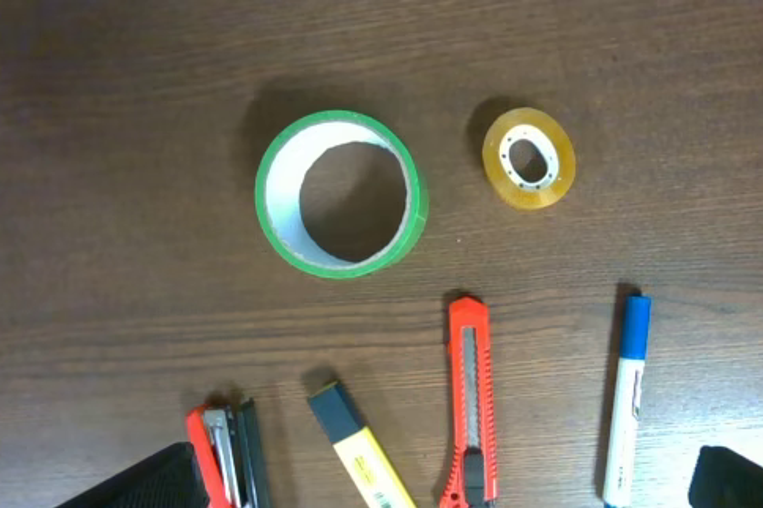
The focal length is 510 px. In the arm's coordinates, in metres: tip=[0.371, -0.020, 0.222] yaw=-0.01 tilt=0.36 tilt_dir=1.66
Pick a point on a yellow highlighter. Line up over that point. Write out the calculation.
Yellow highlighter: pixel (355, 444)
Going straight down, the gripper lands at: (467, 315)
Error right in the image ≈ -0.070 m
Error up in the image ≈ -0.081 m
Image right, in the arm's axes = (cos(yaw), sin(yaw)) = (cos(-0.01), sin(-0.01)) = (1.000, -0.010)
Image up, in the arm's axes = (-sin(yaw), cos(yaw)) = (0.010, 1.000)
Move = error right × image right + error up × image up = -0.070 × (1.000, -0.010) + (-0.081) × (0.010, 1.000) = (-0.071, -0.080) m
New position = tip + move = (0.371, -0.020) + (-0.071, -0.080) = (0.300, -0.100) m
Distance to move = √((-0.071)² + (-0.080)²) = 0.107 m
Lined up already (within 0.02 m)? 0.107 ≥ 0.02, so no
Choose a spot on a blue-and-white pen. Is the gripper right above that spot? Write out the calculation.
Blue-and-white pen: pixel (618, 481)
Going straight down, the gripper lands at: (467, 315)
Error right in the image ≈ 0.095 m
Error up in the image ≈ -0.104 m
Image right, in the arm's axes = (cos(yaw), sin(yaw)) = (cos(-0.01), sin(-0.01)) = (1.000, -0.010)
Image up, in the arm's axes = (-sin(yaw), cos(yaw)) = (0.010, 1.000)
Move = error right × image right + error up × image up = 0.095 × (1.000, -0.010) + (-0.104) × (0.010, 1.000) = (0.094, -0.105) m
New position = tip + move = (0.371, -0.020) + (0.094, -0.105) = (0.465, -0.125) m
Distance to move = √(0.094² + (-0.105)²) = 0.141 m
Lined up (within 0.02 m)? 0.141 ≥ 0.02, so no
